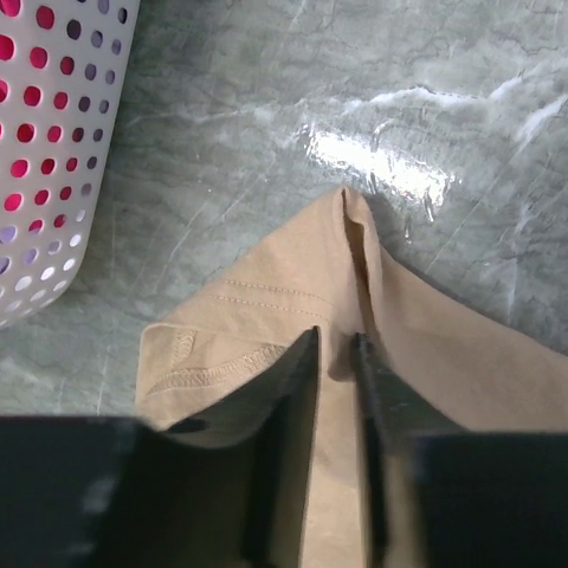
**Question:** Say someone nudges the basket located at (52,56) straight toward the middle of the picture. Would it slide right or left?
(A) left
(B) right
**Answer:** (B) right

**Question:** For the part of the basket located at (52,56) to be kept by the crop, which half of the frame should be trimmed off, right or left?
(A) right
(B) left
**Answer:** (A) right

